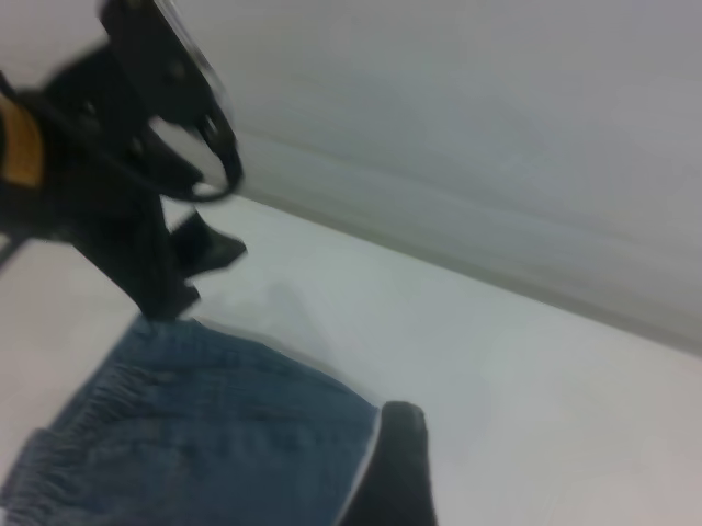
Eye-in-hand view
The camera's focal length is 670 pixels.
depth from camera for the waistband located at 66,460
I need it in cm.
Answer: ~57.6 centimetres
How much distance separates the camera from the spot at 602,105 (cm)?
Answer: ~54.2 centimetres
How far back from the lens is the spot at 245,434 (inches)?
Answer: ~23.6 inches
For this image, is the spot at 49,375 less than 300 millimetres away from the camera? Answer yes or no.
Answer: no
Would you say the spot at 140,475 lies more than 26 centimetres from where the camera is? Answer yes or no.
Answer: yes
